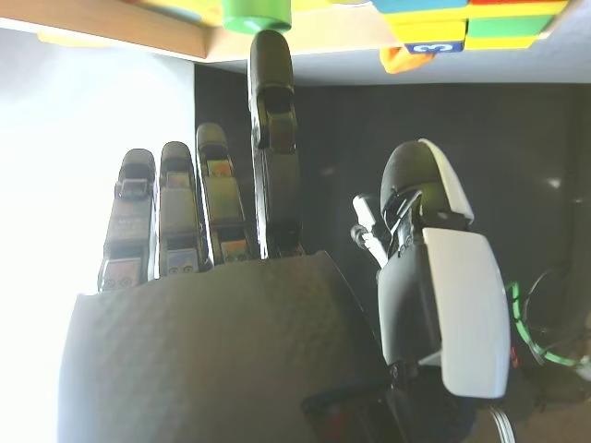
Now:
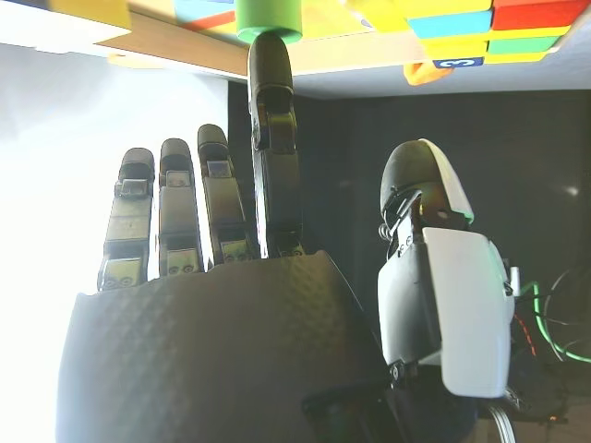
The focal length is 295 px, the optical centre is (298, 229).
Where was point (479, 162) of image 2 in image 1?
[461, 156]
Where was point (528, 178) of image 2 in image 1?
[510, 173]
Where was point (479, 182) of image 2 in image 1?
[461, 176]
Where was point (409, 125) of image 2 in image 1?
[391, 115]
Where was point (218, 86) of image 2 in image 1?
[181, 69]
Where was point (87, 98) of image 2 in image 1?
[26, 81]
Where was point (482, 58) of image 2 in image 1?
[461, 43]
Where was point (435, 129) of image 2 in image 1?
[417, 121]
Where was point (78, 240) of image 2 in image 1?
[23, 240]
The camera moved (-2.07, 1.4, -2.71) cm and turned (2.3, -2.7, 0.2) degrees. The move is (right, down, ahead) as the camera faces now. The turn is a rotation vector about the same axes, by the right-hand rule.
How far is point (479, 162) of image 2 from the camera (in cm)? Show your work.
Match in image 1: (461, 156)
Lens distortion: small
With the camera's turn undone = (461, 156) rotated by (-2.3, 2.7, -0.2) degrees = (478, 166)
Parallax in y = 166 - 162 = 4 px, too small to triangulate
Depth ≈ 62.5 cm
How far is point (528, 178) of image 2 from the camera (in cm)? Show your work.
Match in image 1: (510, 173)
Lens distortion: too large to triangulate
Depth ≈ 60.0 cm
